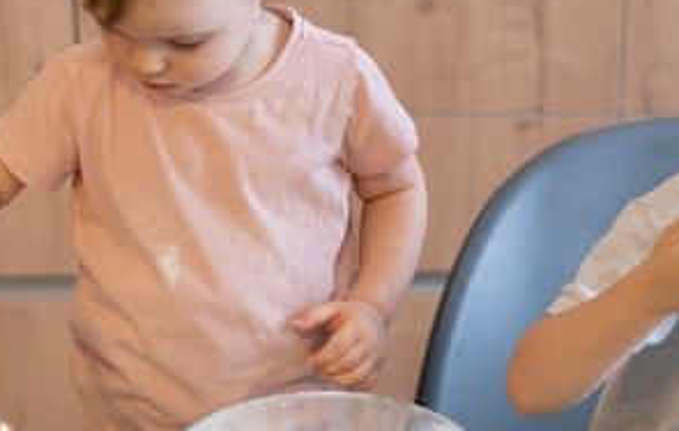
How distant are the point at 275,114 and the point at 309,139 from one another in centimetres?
4

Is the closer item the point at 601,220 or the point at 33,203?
the point at 601,220

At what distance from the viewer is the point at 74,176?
1542mm

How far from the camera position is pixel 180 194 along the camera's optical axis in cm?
148

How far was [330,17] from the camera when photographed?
2279 millimetres

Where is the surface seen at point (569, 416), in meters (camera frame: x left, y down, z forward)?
(-0.21, 0.18, 1.64)

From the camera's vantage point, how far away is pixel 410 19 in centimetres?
228

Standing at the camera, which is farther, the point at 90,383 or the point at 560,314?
the point at 90,383

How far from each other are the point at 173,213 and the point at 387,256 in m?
0.19

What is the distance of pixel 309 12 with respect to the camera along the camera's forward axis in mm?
2279

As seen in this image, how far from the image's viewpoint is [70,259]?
7.92 ft

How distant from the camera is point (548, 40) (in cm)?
229

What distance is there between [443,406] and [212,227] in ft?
0.84

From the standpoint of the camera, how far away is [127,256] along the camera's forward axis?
151 cm

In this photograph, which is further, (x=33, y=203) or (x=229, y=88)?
(x=33, y=203)

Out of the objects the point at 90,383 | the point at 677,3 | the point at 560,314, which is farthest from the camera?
the point at 677,3

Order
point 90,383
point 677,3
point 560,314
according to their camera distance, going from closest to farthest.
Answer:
point 560,314
point 90,383
point 677,3

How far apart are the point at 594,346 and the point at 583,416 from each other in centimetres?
41

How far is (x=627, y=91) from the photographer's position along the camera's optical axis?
91.4 inches

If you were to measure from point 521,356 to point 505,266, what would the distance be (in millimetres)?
303

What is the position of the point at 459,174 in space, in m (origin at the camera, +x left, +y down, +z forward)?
(-0.16, -0.05, 2.37)

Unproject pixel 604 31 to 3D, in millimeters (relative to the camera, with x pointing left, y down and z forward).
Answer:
(-339, -236, 2288)

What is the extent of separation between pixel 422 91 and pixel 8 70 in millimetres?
526
